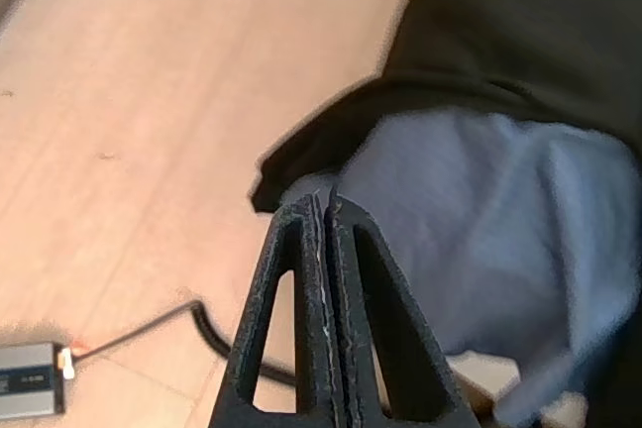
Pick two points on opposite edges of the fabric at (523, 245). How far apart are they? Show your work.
Physical size ≈ 20.9 cm
Edge pixels: (398, 115), (613, 337)
Apparent size = √((613 - 398)² + (337 - 115)²) = 309 px
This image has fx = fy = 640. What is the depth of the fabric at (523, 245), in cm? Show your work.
Distance = focal length · physical size / apparent size = 640 · 20.9 / 309 = 43.3 cm
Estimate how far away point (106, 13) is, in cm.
112.8
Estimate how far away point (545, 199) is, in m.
0.409
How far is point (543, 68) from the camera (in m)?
0.420
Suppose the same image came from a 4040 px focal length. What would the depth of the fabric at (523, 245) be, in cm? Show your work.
Distance = focal length · physical size / apparent size = 4040 · 20.9 / 309 = 273.3 cm
